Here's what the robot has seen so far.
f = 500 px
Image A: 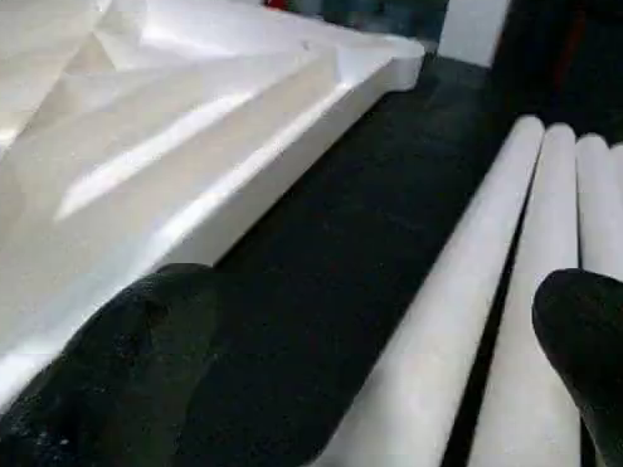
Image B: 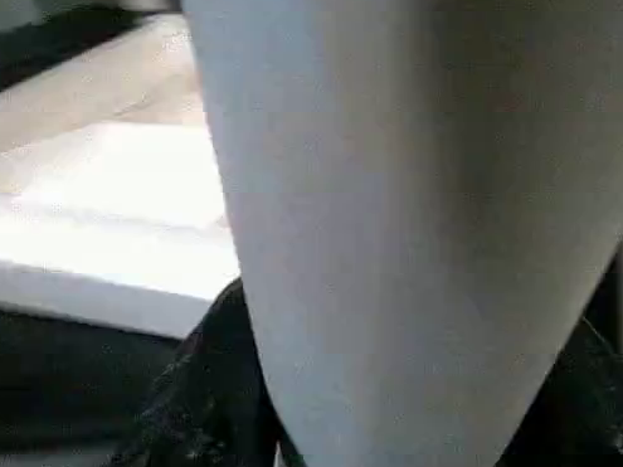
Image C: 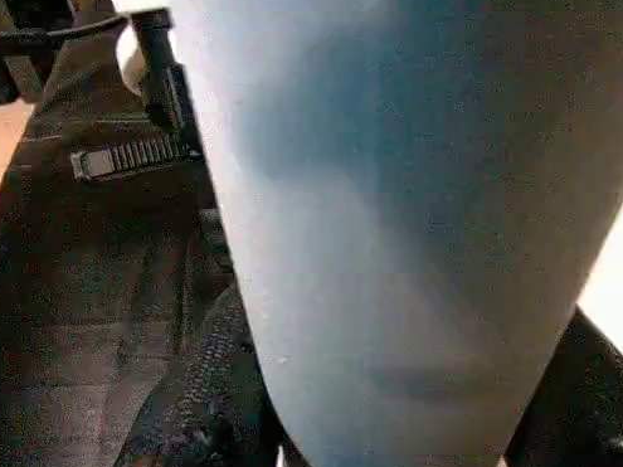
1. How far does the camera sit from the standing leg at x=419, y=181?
Its depth is about 0.044 meters.
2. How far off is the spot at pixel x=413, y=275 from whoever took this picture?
Depth: 0.051 meters.
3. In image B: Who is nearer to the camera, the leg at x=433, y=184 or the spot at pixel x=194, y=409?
The nearer one is the leg at x=433, y=184.
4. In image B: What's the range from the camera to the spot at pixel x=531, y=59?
Estimated at 0.036 meters.
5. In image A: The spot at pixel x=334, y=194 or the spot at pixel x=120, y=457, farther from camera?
The spot at pixel x=334, y=194 sits farther back.
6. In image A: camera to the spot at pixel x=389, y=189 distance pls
Roughly 0.338 meters.
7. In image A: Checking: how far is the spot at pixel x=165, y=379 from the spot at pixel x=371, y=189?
About 0.272 meters, straight-line.
